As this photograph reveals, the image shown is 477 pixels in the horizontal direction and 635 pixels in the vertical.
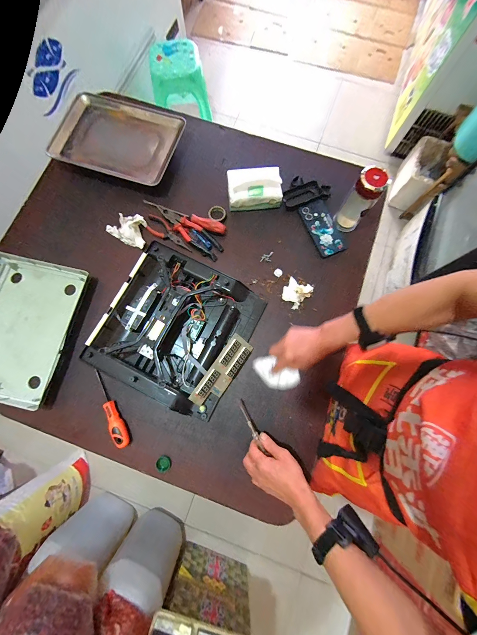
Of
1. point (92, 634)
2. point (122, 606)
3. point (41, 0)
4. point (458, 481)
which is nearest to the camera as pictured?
point (458, 481)

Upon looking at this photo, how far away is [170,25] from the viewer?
4.700 ft

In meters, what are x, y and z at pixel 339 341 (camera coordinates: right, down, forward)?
(0.201, 0.047, 0.491)

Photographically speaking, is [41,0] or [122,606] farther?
[41,0]

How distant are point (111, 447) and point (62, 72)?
1.445 metres

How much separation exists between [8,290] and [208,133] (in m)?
0.716

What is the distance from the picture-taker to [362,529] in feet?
1.358

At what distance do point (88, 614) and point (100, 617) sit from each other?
0.131 ft

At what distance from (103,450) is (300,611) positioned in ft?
4.232

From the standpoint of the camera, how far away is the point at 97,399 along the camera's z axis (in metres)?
0.589

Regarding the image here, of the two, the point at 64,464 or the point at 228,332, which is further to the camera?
the point at 64,464

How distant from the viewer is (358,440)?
16.44 inches

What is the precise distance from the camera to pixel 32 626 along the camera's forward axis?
60.6 centimetres

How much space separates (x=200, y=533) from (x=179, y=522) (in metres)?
0.111

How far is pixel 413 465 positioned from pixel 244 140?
2.939 feet

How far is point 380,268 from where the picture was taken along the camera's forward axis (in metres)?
1.493

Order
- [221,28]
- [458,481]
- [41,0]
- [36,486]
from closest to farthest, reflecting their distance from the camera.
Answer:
[458,481]
[36,486]
[41,0]
[221,28]

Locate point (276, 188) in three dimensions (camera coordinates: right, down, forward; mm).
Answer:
(98, -337, 641)

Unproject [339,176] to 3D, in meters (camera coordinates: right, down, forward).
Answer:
(0.311, -0.438, 0.761)

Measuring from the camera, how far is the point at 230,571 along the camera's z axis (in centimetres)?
108.2

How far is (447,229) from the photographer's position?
1.206 m

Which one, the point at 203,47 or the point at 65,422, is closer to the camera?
the point at 65,422

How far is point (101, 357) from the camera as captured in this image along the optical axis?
56.6cm
